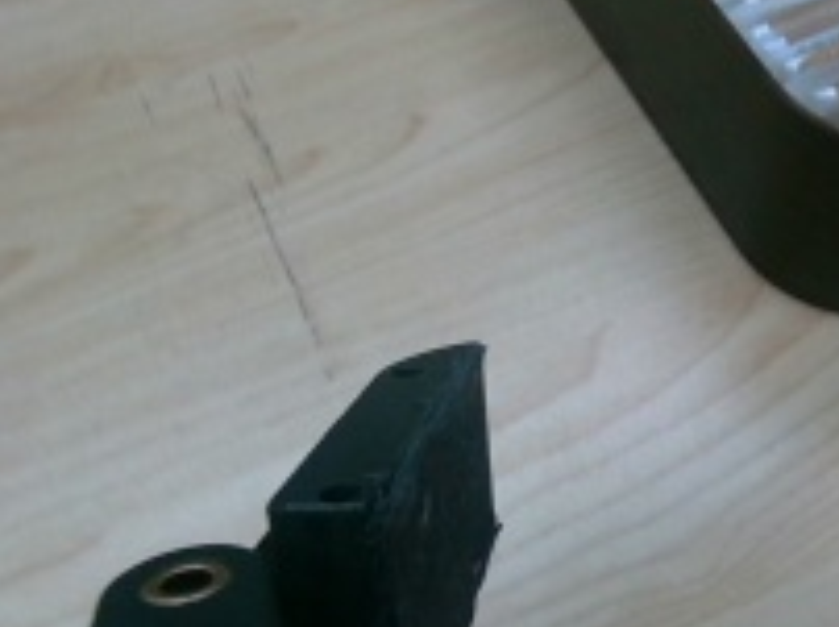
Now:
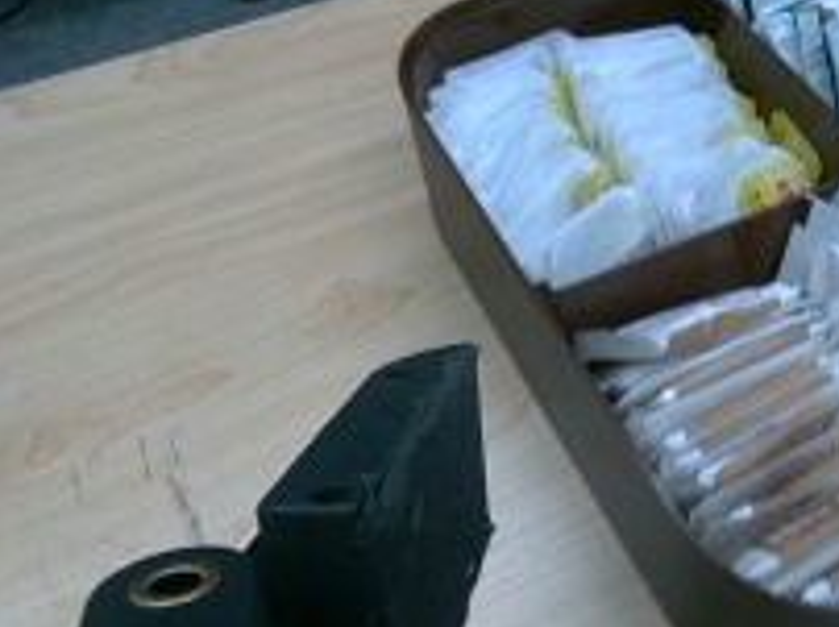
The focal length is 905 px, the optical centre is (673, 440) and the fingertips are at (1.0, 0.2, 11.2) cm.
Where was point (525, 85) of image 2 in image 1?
out of view
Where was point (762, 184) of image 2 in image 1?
out of view
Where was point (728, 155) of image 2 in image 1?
out of view
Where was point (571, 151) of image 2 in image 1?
out of view
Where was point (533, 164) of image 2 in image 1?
out of view
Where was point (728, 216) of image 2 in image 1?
out of view
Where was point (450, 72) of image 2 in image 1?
out of view
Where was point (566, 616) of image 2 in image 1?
[634, 243]
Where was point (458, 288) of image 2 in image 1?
out of view
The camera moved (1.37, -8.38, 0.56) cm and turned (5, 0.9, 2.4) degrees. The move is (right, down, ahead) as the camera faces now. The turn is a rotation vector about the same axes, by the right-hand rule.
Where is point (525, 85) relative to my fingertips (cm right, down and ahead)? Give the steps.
Match in image 1: out of view, so can't triangulate
Depth by eye ~ 32.0 cm
Right of the camera ~ -5.3 cm
Down from the camera ~ -12.7 cm
Offset = (right, down, depth) - fingertips = (-5.3, -12.7, 32.0) - (1.0, 0.2, 11.2) = (-6.3, -12.9, 20.8) cm
If I closed now, would that point be between the fingertips? no
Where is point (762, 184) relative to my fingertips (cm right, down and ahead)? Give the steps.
Match in image 1: out of view, so can't triangulate
Depth by eye ~ 31.0 cm
Right of the camera = (x - centre x) * depth / focal length = (762 - 673) * 31.0 / 905 = 3.0 cm
Down from the camera = (y - centre y) * depth / focal length = (184 - 440) * 31.0 / 905 = -8.8 cm
Offset = (right, down, depth) - fingertips = (3.0, -8.8, 31.0) - (1.0, 0.2, 11.2) = (2.0, -9.0, 19.8) cm
If I closed now, would that point be between the fingertips? no
